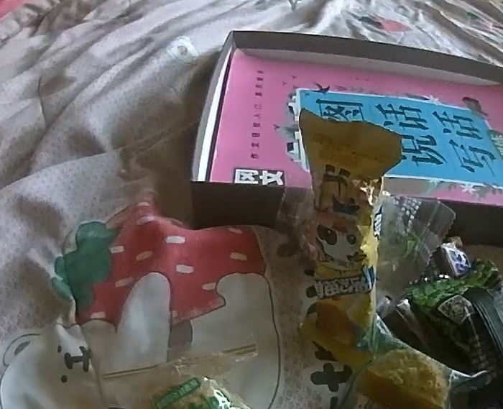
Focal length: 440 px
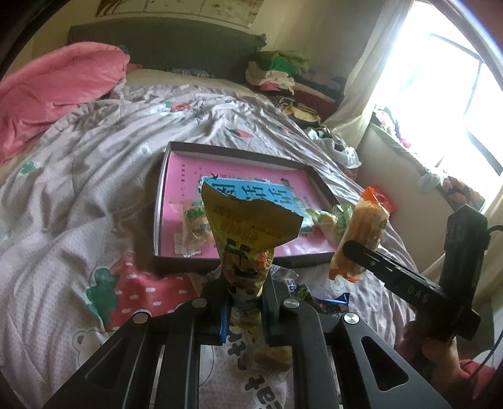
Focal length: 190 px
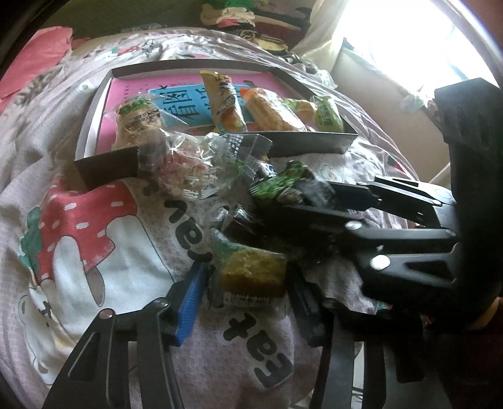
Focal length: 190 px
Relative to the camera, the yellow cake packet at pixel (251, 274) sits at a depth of 0.099 m.
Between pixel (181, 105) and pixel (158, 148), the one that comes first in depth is pixel (158, 148).
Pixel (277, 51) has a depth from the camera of 1.193 m.
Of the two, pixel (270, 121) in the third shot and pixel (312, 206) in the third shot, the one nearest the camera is pixel (312, 206) in the third shot.
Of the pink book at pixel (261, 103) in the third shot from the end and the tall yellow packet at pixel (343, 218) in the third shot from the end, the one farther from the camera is the pink book.
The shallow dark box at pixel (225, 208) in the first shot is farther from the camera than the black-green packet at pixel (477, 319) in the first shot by 0.061 m.
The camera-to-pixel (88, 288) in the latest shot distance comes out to 0.076 m.
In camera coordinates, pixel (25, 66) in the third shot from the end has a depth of 0.396 m.
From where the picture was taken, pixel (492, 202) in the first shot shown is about 0.270 m away.
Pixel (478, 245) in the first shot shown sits 0.240 m from the camera.
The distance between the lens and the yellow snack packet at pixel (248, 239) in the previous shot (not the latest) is 0.070 m.
